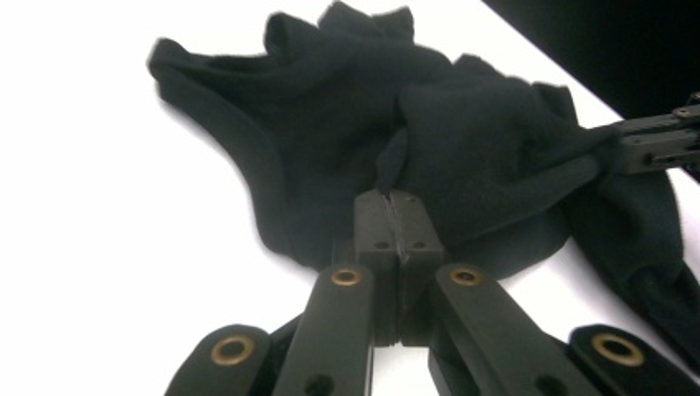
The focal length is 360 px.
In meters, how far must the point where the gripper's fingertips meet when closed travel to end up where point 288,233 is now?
0.08

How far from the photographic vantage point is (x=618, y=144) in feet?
0.68

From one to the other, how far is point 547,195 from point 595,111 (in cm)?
29.3

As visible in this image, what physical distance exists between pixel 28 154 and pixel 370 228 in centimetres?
17.6

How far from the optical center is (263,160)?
20.0 centimetres

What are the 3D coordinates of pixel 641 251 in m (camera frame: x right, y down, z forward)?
(0.184, 0.034, 0.224)

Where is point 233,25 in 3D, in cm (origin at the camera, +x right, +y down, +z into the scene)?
(-8.6, -12.8, 26.3)

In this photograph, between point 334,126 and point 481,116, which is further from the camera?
point 334,126

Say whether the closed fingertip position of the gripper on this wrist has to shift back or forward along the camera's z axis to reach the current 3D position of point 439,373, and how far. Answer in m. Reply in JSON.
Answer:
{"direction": "back", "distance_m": 0.042}

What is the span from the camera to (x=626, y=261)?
0.766ft

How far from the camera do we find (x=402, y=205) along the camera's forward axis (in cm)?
11.3

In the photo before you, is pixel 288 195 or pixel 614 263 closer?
pixel 288 195

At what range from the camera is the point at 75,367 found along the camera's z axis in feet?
0.44

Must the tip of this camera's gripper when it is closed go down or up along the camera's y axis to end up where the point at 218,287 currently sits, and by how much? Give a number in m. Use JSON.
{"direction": "down", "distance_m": 0.035}

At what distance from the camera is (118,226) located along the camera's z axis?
166mm

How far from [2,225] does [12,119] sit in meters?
0.06

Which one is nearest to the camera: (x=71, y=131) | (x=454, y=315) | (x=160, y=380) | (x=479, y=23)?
(x=454, y=315)

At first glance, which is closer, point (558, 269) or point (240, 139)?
point (240, 139)

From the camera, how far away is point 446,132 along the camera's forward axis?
189mm

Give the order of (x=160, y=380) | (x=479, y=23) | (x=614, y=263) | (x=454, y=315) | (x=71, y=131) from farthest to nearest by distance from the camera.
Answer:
(x=479, y=23), (x=614, y=263), (x=71, y=131), (x=160, y=380), (x=454, y=315)

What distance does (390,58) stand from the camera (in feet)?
0.78

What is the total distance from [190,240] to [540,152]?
0.632 ft

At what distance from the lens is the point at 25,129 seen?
0.568 ft

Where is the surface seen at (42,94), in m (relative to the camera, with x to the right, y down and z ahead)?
(-0.160, -0.054, 0.185)

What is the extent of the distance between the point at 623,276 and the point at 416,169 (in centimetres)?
17.2

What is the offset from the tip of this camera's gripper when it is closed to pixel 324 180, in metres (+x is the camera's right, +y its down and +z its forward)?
(-0.025, -0.018, 0.093)
